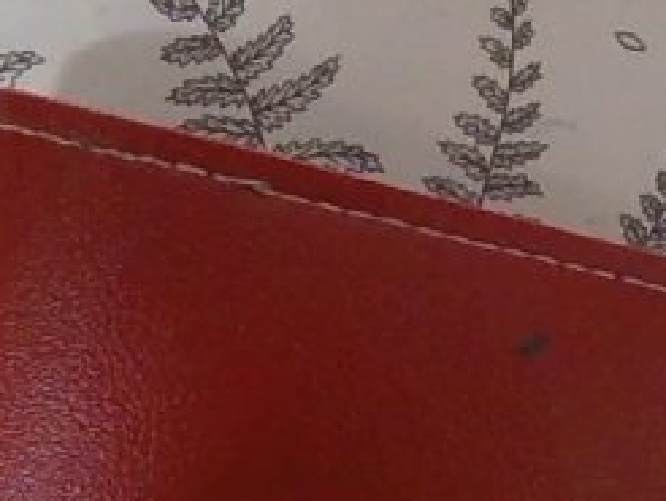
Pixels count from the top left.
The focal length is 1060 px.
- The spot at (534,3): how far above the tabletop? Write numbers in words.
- zero centimetres
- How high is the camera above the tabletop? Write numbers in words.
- eleven centimetres
